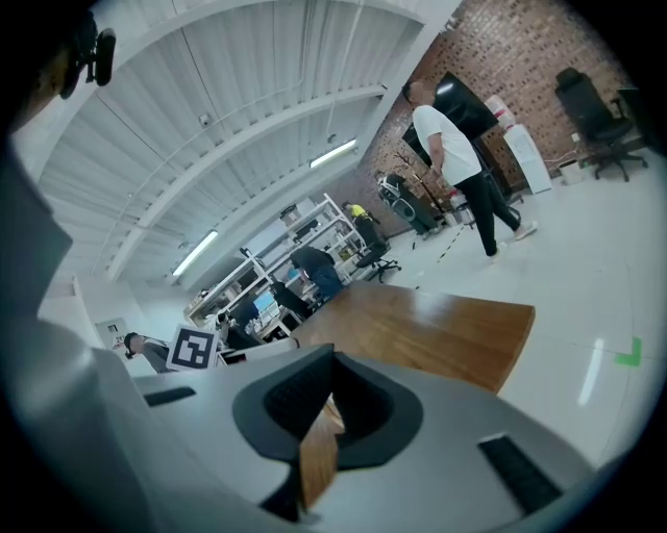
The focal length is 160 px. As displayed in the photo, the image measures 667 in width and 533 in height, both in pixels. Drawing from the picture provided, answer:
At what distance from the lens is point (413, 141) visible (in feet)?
5.927

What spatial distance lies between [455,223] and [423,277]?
1.373 meters

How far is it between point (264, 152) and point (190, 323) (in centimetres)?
360.9

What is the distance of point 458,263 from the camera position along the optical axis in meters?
1.535

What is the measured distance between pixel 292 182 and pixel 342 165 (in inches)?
61.14

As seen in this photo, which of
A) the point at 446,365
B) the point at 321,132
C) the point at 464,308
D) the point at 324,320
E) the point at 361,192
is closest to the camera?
the point at 446,365

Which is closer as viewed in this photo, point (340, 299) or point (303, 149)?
point (340, 299)

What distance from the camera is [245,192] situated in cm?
267.7

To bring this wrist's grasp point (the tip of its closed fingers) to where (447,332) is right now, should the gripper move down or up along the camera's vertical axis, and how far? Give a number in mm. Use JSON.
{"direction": "down", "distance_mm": 88}

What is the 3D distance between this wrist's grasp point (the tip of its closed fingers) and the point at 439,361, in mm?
269

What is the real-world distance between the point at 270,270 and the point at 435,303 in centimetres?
283.6

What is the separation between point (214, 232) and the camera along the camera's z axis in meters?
2.244

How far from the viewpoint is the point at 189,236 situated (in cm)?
238.9

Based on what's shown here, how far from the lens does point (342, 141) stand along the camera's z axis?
127.32 inches

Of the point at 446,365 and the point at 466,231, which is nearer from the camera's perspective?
the point at 446,365

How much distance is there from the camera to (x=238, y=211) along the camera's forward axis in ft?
9.586

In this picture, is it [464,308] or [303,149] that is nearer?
[464,308]

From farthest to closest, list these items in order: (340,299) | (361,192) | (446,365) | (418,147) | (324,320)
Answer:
(361,192)
(418,147)
(340,299)
(324,320)
(446,365)

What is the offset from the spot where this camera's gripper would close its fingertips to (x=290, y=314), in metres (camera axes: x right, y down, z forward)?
(-0.788, 0.900, 2.738)

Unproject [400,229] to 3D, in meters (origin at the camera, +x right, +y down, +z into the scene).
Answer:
(2.046, -1.051, 4.444)

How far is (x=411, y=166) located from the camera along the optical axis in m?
2.773

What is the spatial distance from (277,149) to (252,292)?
2591 millimetres

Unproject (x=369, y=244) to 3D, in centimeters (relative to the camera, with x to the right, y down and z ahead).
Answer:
(67.5, -37.3, 281.2)

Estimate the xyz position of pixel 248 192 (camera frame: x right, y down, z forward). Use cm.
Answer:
(-165.9, -143.9, 275.0)

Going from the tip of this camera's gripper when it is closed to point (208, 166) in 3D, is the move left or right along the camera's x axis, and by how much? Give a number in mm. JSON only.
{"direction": "left", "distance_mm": 1455}

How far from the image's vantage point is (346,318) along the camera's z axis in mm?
671

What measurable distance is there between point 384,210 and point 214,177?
430.2 centimetres
